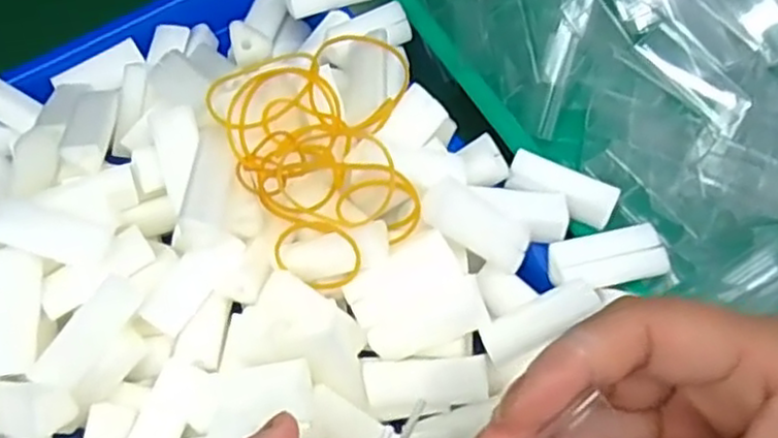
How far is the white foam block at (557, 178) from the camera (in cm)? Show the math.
Edges: (510, 167), (613, 210)
Physical span ≈ 4.8 cm
Span in the image = √((613 - 510)² + (210 - 167)²) = 112 px
Focal length ≈ 700 px
Depth = focal length × physical span / span in the image = 700 × 4.8 / 112 = 30.0 cm
